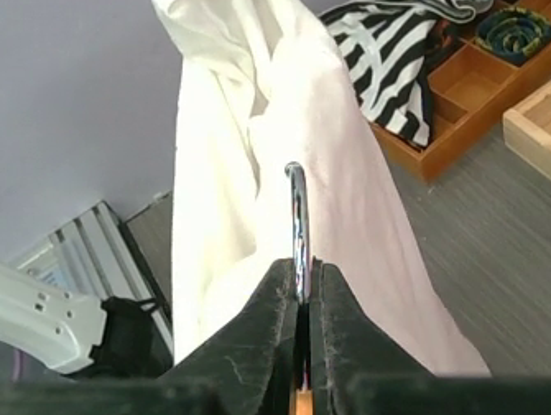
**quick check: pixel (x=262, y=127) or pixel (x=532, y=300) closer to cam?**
Pixel (x=262, y=127) is nearer the lens.

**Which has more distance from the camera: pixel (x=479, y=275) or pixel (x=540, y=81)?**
It's pixel (x=540, y=81).

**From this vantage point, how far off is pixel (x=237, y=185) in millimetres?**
Somewhere near 249 millimeters.

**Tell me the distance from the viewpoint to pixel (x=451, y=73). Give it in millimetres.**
814 millimeters.

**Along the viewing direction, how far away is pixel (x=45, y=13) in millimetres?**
About 734 millimeters.

